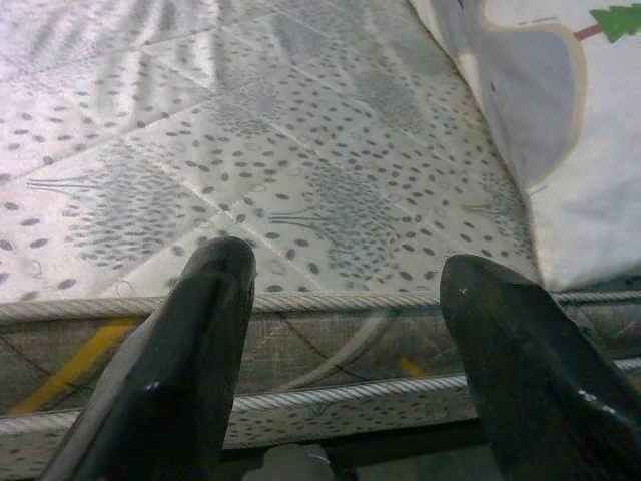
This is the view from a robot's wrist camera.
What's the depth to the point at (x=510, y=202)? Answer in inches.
Roughly 13.9 in.

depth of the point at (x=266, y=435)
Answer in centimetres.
Looks like 33.8 cm.

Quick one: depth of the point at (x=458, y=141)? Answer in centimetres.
The depth is 40.2 cm.

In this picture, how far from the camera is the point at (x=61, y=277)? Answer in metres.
The depth is 0.217 m.

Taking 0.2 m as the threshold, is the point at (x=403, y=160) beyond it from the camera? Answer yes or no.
yes

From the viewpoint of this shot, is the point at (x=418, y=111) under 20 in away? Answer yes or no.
yes

